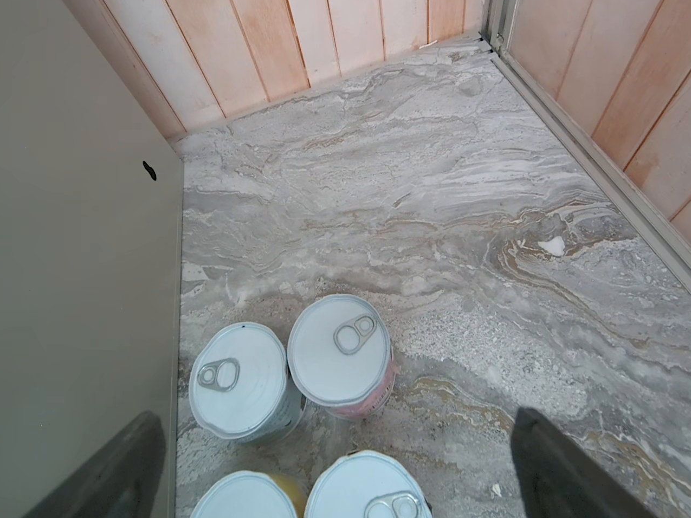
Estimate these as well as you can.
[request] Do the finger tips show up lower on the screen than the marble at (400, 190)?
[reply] Yes.
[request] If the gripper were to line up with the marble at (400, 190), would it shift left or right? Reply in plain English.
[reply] To reach the marble at (400, 190), the hand has to go right.
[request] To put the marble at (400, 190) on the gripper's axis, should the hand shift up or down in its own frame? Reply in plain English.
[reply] In the tool frame, the vertical direction toward the marble at (400, 190) is down.
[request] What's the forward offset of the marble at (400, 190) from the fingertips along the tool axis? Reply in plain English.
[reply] The gripper's remaining advance to be level with the marble at (400, 190) is 30.8 cm.
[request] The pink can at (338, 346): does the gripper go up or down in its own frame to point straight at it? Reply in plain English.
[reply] In the gripper's own frame, pointing straight at the pink can at (338, 346) requires the gripper to move down.
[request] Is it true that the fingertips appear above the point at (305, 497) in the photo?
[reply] Yes.
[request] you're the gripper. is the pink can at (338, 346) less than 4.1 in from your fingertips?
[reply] No.
